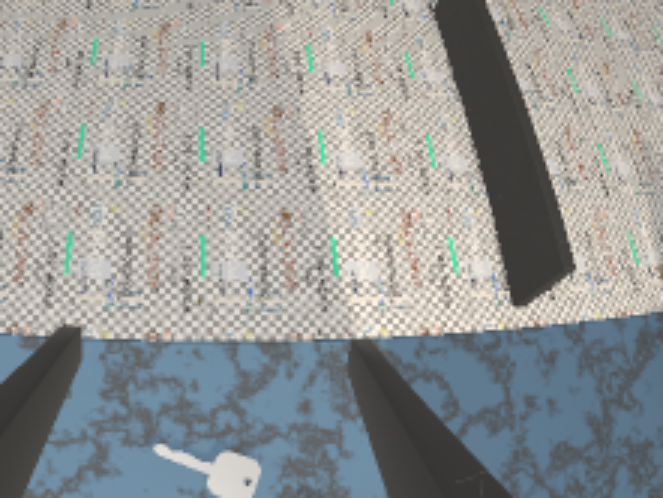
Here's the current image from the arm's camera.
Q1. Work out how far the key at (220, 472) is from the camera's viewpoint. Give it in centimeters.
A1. 29 cm or so.

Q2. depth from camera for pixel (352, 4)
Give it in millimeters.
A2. 1601 mm.

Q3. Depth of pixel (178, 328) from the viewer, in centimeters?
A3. I'd estimate 112 cm.

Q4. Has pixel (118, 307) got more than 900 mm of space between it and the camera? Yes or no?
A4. yes

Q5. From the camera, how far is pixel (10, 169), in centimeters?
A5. It's roughly 116 cm from the lens.

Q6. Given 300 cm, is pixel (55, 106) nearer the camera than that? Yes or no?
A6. yes

